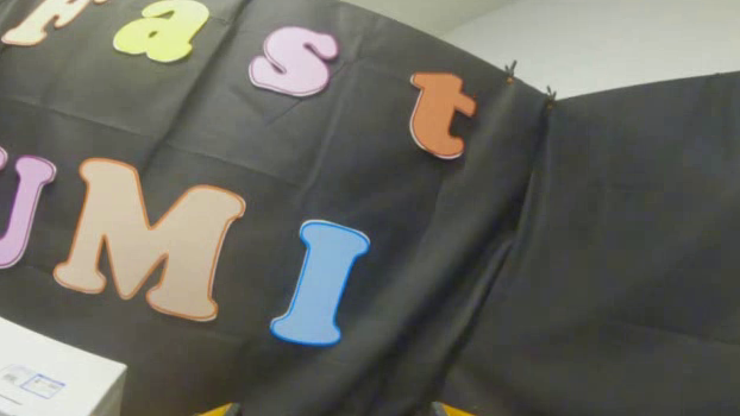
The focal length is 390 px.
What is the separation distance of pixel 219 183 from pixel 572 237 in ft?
2.698

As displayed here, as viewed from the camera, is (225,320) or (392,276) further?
(392,276)

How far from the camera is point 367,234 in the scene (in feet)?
2.921

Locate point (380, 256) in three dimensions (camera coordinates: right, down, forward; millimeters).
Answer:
(25, 130, 901)

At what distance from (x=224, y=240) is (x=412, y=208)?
0.452 m

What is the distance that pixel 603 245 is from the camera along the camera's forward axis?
28.96 inches

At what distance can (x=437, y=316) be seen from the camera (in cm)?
94.3

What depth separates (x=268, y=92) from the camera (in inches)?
33.54

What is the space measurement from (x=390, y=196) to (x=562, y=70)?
0.890m

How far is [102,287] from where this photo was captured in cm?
65.6

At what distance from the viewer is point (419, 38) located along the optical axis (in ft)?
3.294

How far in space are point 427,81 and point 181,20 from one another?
2.214 feet

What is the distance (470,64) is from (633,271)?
30.19 inches

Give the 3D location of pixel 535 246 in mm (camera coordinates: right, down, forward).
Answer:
(423, 102, 901)

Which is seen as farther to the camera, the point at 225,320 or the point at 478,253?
the point at 478,253

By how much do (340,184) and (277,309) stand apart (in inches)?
13.98

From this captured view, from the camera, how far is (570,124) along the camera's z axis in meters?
0.953

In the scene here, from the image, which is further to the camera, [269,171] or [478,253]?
[478,253]

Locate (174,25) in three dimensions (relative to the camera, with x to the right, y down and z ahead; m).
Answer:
(-0.481, -0.550, 0.781)

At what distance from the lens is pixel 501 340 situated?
85.1 centimetres

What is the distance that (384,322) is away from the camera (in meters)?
0.881
